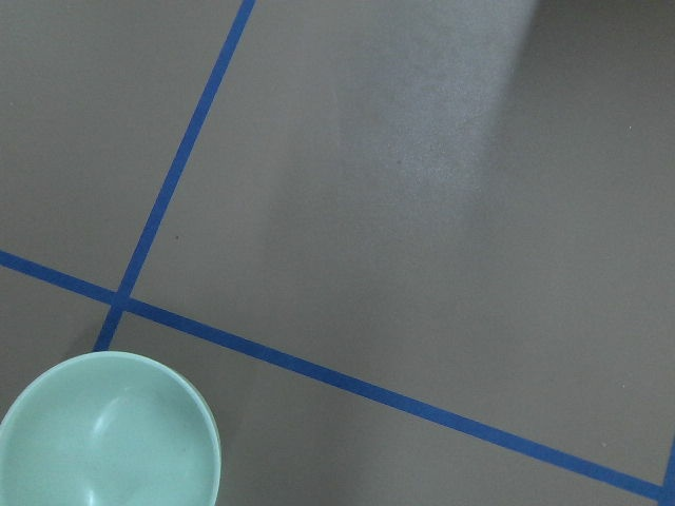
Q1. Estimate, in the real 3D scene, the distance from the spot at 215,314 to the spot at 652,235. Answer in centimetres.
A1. 32.1 cm

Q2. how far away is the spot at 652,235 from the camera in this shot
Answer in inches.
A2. 13.9 in

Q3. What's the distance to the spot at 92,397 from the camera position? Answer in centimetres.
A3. 31.8 cm

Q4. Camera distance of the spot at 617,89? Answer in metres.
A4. 0.370 m

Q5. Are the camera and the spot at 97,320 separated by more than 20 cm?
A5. yep

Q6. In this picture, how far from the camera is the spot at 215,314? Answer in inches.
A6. 13.7 in

